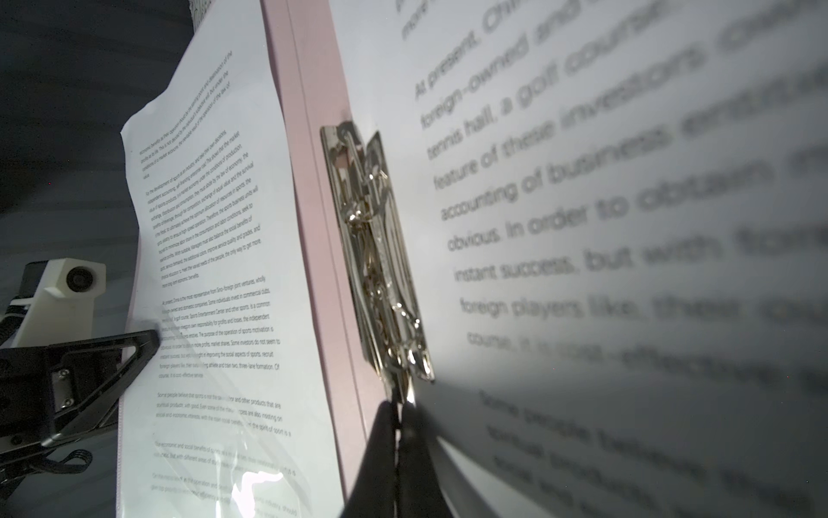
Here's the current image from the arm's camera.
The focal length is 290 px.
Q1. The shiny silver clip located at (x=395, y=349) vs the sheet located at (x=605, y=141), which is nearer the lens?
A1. The sheet

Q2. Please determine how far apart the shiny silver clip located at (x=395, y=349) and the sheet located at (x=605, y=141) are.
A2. Approximately 76 millimeters

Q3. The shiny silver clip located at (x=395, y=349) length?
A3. Approximately 89 millimeters

